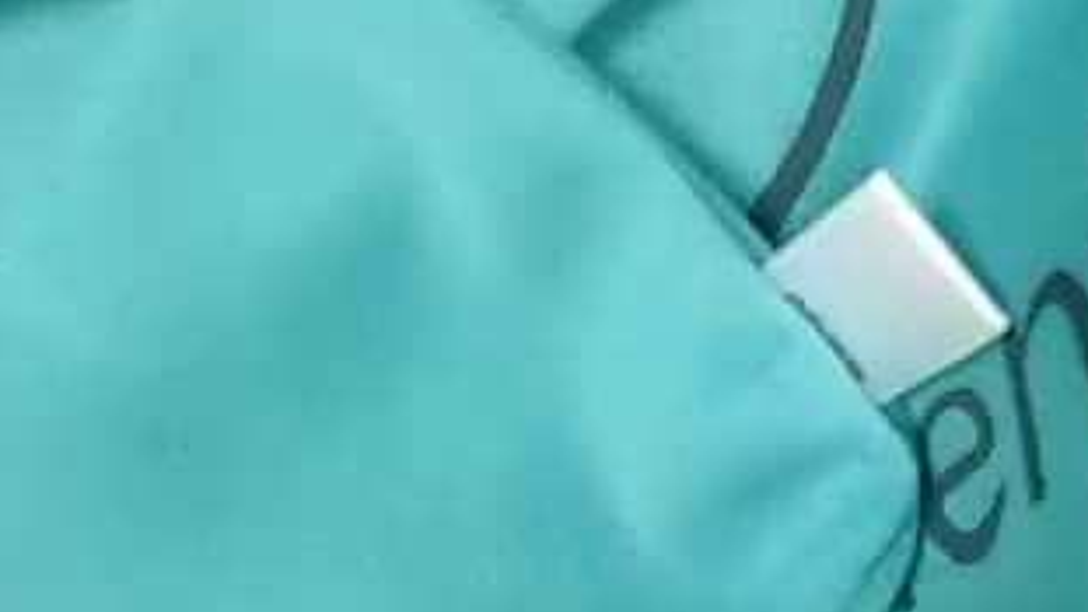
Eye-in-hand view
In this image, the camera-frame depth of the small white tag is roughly 12 cm.
